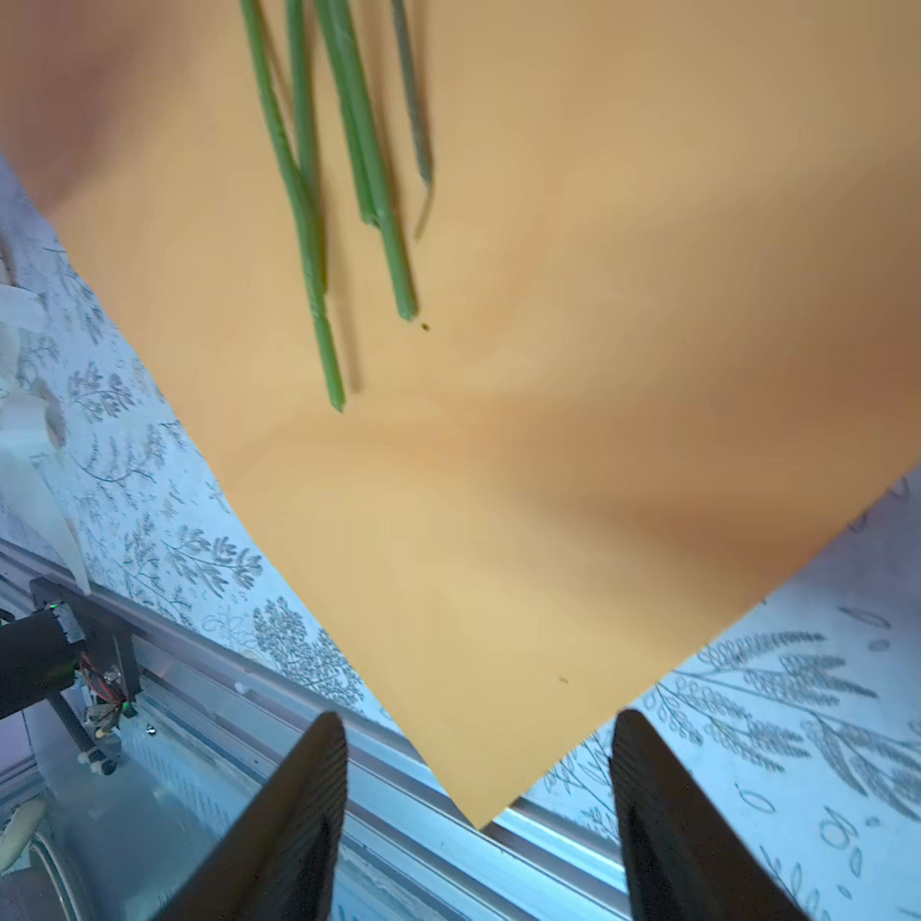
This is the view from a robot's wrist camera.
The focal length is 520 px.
The range from the camera to the orange paper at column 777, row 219 is 4.2 in.
To bring the jaws onto the orange paper vertically in the wrist view, the gripper should travel 3.1 in up.
Distance from the claw tips to the thin stem at column 307, row 228 is estimated at 6.3 in.
